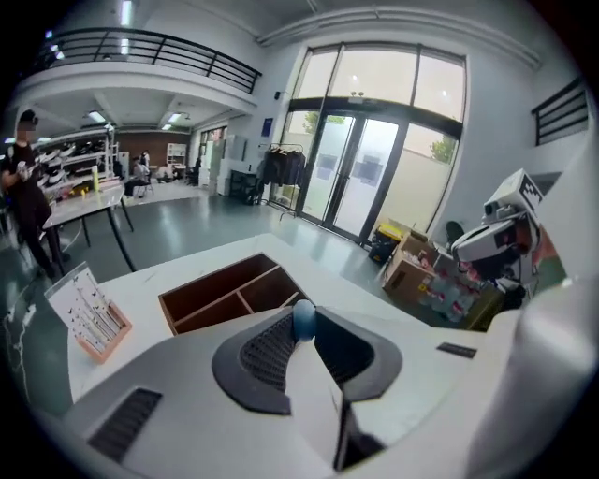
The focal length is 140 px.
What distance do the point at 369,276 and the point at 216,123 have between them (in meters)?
6.517

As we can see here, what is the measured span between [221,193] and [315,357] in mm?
4275

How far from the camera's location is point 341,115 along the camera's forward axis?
7.154ft

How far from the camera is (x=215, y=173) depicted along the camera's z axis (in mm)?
3604

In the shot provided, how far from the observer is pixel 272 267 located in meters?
0.268

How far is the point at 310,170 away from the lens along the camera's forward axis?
113.40 inches

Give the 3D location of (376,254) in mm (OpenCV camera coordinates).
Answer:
(1283, 288, 2254)

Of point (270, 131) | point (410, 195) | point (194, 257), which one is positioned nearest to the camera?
point (194, 257)

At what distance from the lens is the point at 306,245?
2.226 meters

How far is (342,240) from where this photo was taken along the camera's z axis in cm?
268.9

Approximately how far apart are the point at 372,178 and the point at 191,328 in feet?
9.226

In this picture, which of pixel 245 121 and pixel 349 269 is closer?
pixel 349 269

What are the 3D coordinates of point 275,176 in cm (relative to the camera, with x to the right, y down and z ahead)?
(-53.2, -126.4, 273.0)

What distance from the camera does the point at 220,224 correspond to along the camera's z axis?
7.159ft

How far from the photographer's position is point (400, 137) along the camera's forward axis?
1774mm

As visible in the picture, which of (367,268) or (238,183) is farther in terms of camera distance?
(238,183)

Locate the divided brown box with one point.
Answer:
(207, 301)

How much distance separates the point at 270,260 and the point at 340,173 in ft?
8.924
